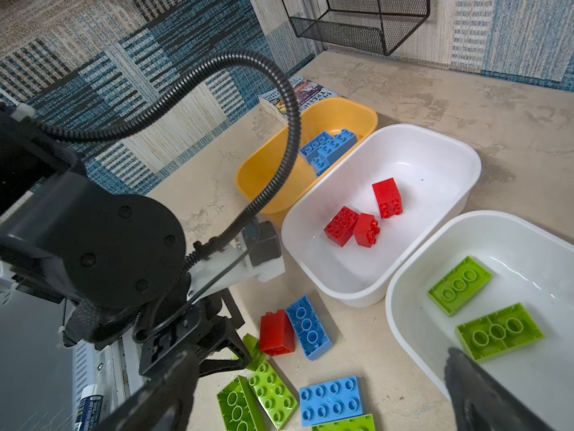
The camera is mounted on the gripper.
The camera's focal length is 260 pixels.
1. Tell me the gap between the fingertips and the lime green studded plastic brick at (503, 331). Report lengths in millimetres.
around 228 millimetres
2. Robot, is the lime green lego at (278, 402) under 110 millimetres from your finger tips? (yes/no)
no
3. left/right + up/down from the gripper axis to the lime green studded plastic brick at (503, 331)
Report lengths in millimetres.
right by 172 millimetres, down by 105 millimetres
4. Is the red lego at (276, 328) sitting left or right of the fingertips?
left
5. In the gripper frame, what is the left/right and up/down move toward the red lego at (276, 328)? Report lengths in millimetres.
left by 51 millimetres, down by 156 millimetres
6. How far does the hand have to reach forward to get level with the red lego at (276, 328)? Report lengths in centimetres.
around 15.9 centimetres
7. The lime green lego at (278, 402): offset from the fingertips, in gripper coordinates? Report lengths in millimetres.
left by 45 millimetres, down by 203 millimetres, forward by 106 millimetres
